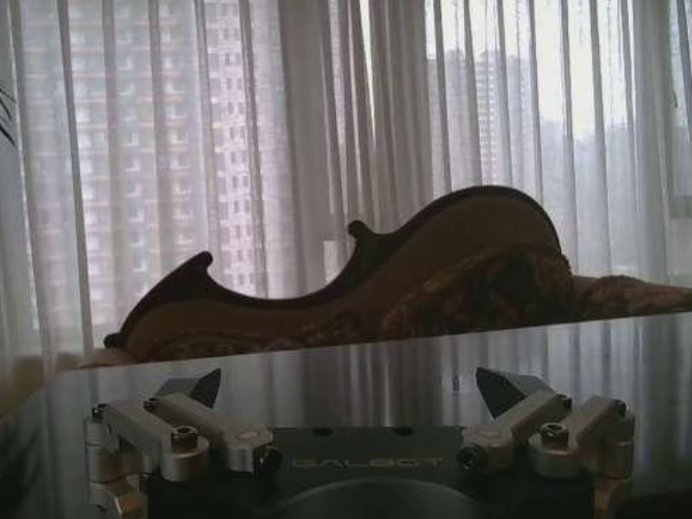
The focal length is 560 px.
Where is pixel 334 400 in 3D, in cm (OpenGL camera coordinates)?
(-1.1, -12.3, -48.8)

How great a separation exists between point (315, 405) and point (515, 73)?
266.5 cm

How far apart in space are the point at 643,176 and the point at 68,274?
287.0 centimetres

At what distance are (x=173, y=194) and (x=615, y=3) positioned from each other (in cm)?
242.5

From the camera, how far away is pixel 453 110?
106.26 inches

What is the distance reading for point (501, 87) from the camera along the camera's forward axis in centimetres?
275.1

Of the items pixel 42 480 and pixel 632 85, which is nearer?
pixel 42 480

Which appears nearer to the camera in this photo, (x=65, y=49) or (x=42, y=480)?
(x=42, y=480)

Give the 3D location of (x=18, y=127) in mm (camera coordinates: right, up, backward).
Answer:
(-1380, 559, -2253)

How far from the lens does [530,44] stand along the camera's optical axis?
109.24 inches

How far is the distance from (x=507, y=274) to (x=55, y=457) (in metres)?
1.599

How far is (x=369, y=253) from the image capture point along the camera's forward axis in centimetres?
200.5

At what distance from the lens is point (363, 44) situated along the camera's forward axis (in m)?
2.580

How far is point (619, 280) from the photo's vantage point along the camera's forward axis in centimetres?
182.2

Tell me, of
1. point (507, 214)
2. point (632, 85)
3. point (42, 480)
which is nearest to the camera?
point (42, 480)

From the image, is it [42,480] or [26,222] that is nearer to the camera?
[42,480]

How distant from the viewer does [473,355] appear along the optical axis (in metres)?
0.620

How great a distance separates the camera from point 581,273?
285.5cm

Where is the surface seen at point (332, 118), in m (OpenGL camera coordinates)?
(-0.064, 0.651, -2.547)

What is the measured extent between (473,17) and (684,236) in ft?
5.341

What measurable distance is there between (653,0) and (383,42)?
1499mm

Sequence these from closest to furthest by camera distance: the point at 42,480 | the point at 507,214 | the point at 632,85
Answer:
1. the point at 42,480
2. the point at 507,214
3. the point at 632,85

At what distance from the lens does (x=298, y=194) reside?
8.279 feet
